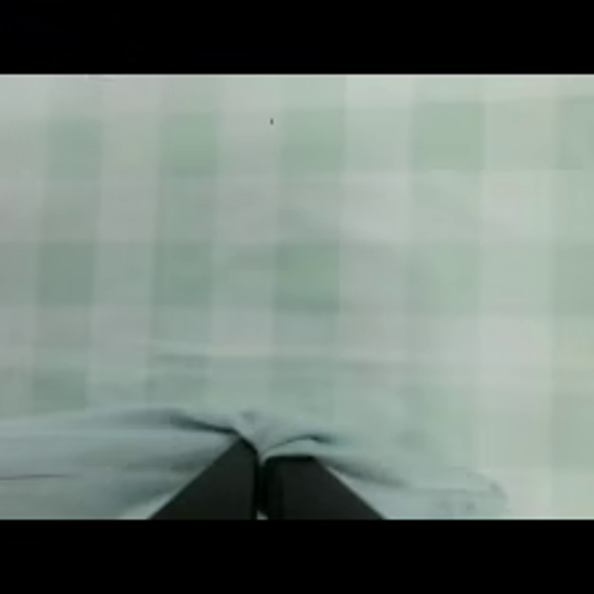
**Question:** distance camera point column 208, row 293
Use centimetres. Reply in plain English.
**Answer:** I'd say 38.3 cm.

**Question:** For the log: distance between point column 269, row 338 and point column 112, row 178? Use centimetres. Reply in plain English.
**Answer:** My estimate is 14.8 cm.

**Question:** Which is farther from the spot the photo was taken from, point column 523, row 335 or point column 112, row 178? Reply in plain English.
**Answer:** I think point column 112, row 178.

**Question:** From the camera, how far is point column 282, row 295? Use centimetres. Reply in plain English.
**Answer:** About 37.4 cm.

**Question:** Measure the straight-line distance from point column 282, row 295 to point column 523, row 335. Use centimetres. Reply in plain English.
**Answer:** I get 14.1 cm.

**Question:** If I drew a straight line from point column 208, row 293 to point column 361, row 232, how long would it be? Use centimetres. Reply in plain English.
**Answer:** Close to 10.2 cm.

**Question:** What's the range from the camera to point column 269, row 338? Use centimetres. Reply in plain English.
**Answer:** It's about 37.4 cm away.

**Question:** Depth reading at point column 361, row 232? Use centimetres. Reply in plain English.
**Answer:** 36.6 cm from the camera.

